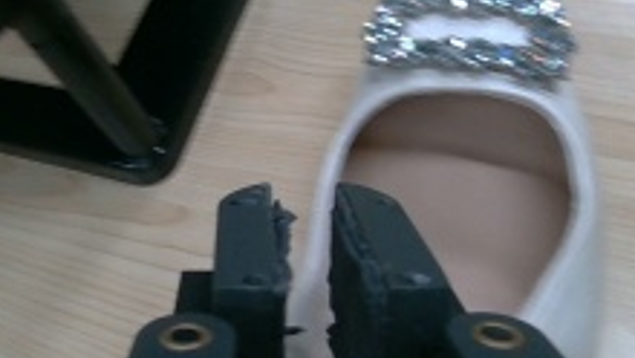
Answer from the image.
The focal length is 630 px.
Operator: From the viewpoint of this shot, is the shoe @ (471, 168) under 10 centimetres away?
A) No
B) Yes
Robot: A
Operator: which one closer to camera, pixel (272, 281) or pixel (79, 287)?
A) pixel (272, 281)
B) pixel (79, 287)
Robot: A
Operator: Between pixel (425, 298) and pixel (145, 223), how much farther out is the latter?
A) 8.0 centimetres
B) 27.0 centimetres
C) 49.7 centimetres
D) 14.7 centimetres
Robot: D
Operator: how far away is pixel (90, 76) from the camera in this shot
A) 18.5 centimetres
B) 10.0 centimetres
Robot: A
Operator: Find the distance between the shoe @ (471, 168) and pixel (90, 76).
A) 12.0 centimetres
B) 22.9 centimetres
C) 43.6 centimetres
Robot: A
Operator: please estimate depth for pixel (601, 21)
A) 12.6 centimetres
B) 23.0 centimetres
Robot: B
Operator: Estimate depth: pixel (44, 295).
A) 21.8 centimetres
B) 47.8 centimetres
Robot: A
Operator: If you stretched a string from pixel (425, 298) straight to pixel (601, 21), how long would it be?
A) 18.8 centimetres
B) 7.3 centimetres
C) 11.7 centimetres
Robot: A
